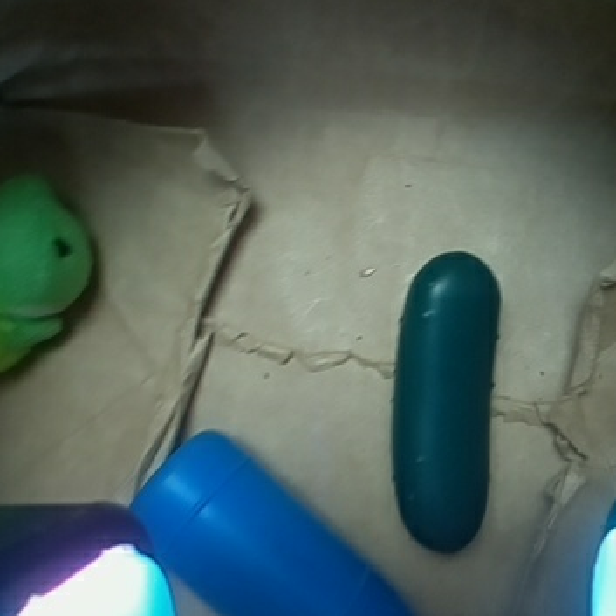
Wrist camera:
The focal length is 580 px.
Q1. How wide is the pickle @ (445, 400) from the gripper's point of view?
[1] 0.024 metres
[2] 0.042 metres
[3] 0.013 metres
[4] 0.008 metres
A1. [1] 0.024 metres

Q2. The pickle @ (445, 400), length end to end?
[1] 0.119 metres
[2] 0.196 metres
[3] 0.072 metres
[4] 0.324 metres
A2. [3] 0.072 metres

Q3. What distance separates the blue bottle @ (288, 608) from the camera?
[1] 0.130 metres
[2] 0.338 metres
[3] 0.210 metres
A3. [1] 0.130 metres

